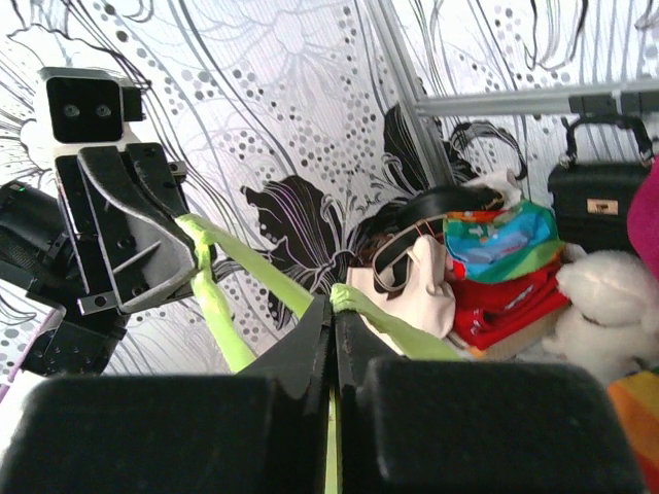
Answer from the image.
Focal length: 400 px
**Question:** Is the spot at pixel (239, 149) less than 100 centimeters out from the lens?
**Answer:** yes

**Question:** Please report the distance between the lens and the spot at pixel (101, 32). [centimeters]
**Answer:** 60.4

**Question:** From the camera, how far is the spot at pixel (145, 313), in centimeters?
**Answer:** 76.4

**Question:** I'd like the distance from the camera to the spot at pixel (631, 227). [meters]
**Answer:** 0.430

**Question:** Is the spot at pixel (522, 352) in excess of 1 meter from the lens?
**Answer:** no

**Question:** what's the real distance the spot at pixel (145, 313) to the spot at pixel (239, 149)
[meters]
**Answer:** 0.360

